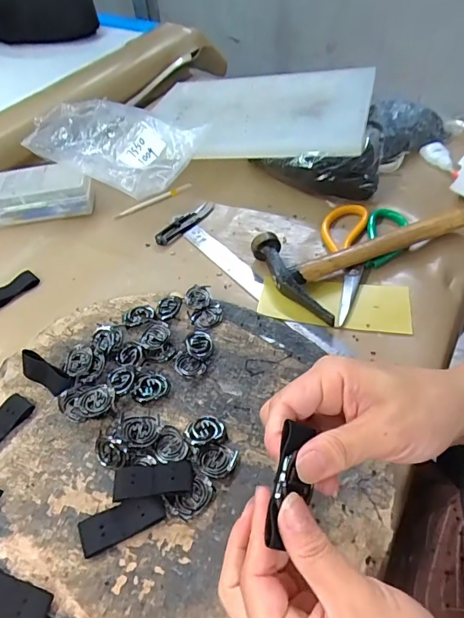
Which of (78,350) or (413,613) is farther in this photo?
(78,350)

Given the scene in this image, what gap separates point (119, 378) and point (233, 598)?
218 mm

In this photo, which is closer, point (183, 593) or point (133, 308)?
point (183, 593)

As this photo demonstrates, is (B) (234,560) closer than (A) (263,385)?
Yes

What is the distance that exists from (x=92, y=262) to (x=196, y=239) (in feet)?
0.44

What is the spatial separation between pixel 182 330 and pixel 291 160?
0.29m

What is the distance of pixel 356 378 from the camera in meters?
0.24

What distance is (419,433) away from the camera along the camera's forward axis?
0.23 m

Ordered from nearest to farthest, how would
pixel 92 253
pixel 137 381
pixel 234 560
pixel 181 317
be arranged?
pixel 234 560 → pixel 137 381 → pixel 181 317 → pixel 92 253

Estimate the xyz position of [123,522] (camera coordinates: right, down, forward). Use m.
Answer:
(-0.079, 0.156, 0.318)

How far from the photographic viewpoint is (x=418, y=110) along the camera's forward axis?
66.0cm

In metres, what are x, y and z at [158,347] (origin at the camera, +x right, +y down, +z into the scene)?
(-0.071, 0.037, 0.422)

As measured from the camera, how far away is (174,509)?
327 millimetres

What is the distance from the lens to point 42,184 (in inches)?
23.23

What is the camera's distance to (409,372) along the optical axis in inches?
9.81

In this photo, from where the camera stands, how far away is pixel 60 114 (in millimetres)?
666

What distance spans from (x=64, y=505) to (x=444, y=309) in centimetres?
40.0

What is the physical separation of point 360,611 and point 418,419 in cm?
9.5

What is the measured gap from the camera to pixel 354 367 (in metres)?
0.25

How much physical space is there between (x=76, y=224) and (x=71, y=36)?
0.68 meters

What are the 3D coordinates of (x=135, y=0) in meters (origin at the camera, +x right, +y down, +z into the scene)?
(-0.253, -0.812, 1.148)

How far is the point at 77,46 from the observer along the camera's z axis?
106.2 centimetres

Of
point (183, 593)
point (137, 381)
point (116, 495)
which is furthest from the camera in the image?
point (137, 381)
